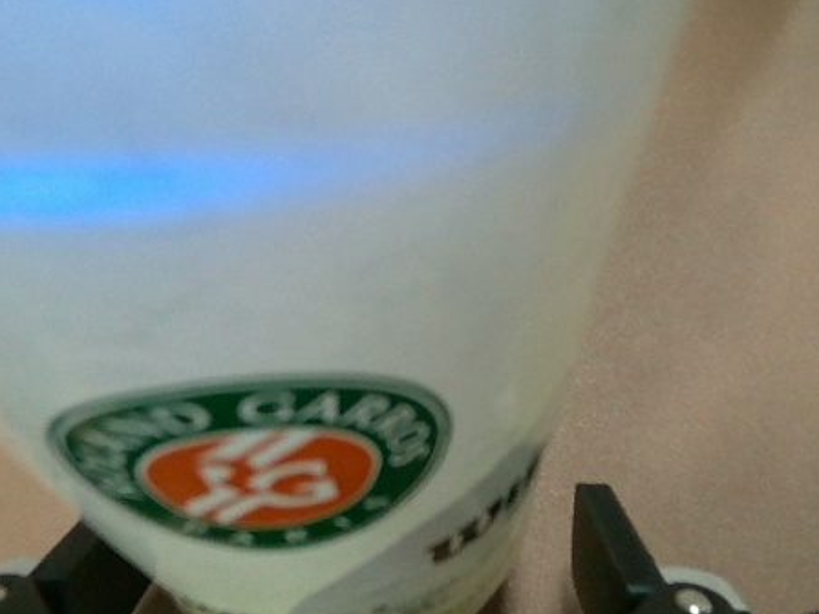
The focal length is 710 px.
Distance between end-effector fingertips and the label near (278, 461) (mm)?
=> Around 104 mm.
